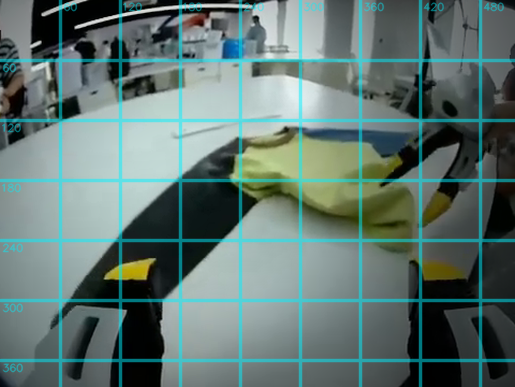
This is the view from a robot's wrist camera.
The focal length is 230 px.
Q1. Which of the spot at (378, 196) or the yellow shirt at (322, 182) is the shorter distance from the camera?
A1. the spot at (378, 196)

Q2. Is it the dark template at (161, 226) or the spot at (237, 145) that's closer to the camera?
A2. the dark template at (161, 226)

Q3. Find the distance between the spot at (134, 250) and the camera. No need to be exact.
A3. approximately 238 mm

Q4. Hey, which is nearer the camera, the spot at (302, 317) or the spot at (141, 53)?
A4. the spot at (302, 317)

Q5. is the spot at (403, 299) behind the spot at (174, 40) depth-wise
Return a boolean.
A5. false

